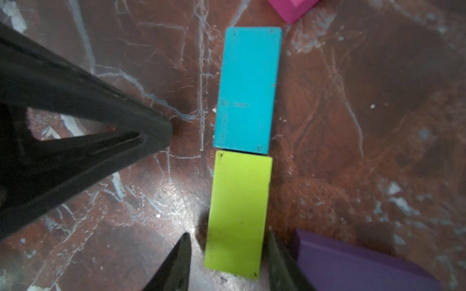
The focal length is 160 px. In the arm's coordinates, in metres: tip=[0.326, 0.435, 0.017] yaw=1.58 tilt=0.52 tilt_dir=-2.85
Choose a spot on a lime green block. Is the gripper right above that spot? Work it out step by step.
Lime green block: pixel (241, 171)
Spot straight below the gripper: (228, 239)
Gap right in the picture ≈ 0.008 m
Gap up in the picture ≈ 0.038 m
Picture right, in the arm's axes = (cos(yaw), sin(yaw)) = (cos(1.58), sin(1.58)) = (-0.009, 1.000)
Picture up, in the arm's axes = (-sin(yaw), cos(yaw)) = (-1.000, -0.009)
Move = gap right × picture right + gap up × picture up = 0.008 × (-0.009, 1.000) + 0.038 × (-1.000, -0.009) = (-0.038, 0.008) m
Target = tip + move = (0.326, 0.435) + (-0.038, 0.008) = (0.288, 0.443) m
Length of the move = √((-0.038)² + 0.008²) = 0.039 m
Lined up (within 0.02 m)? 0.039 ≥ 0.02, so no
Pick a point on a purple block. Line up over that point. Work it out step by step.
Purple block: pixel (338, 266)
Spot straight below the gripper: (228, 239)
Gap right in the picture ≈ 0.056 m
Gap up in the picture ≈ -0.004 m
Picture right, in the arm's axes = (cos(yaw), sin(yaw)) = (cos(1.58), sin(1.58)) = (-0.009, 1.000)
Picture up, in the arm's axes = (-sin(yaw), cos(yaw)) = (-1.000, -0.009)
Move = gap right × picture right + gap up × picture up = 0.056 × (-0.009, 1.000) + (-0.004) × (-1.000, -0.009) = (0.003, 0.056) m
Target = tip + move = (0.326, 0.435) + (0.003, 0.056) = (0.329, 0.491) m
Length of the move = √(0.003² + 0.056²) = 0.056 m
Lined up before moving (within 0.02 m)? 0.056 ≥ 0.02, so no
